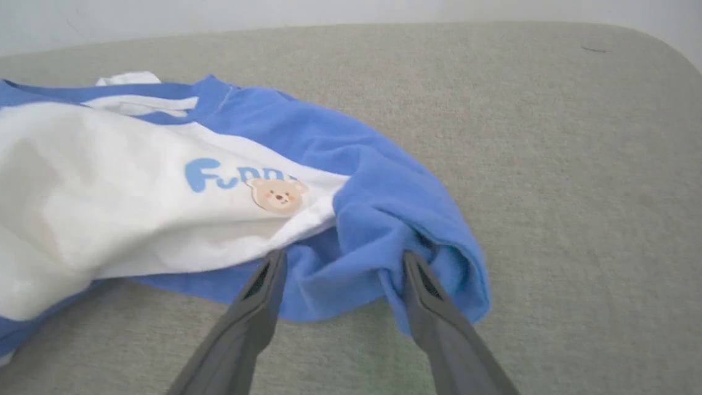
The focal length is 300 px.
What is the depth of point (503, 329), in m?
0.137
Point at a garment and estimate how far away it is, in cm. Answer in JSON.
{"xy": [218, 122], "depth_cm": 20.1}
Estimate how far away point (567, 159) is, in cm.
19.1
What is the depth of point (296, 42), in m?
0.313
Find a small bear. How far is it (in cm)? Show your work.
Pixel: (275, 191)
Edges: (252, 194), (301, 198)
Span in pixels = √((301 - 252)² + (198 - 194)²) = 49 px
Physical span ≈ 2.3 cm
Depth = focal length × physical span / span in pixels = 300 × 2.3 / 49 = 14.1 cm
